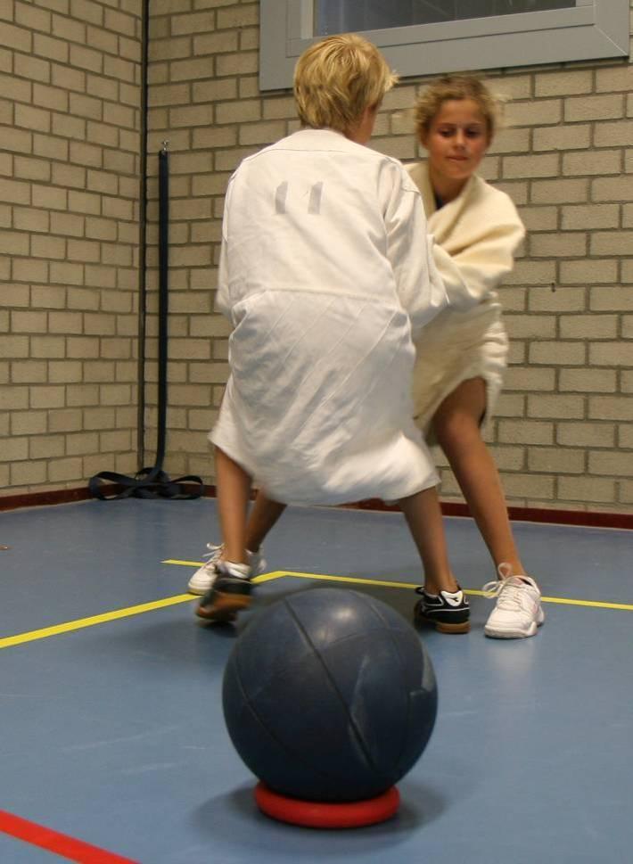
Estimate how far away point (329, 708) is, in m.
1.56
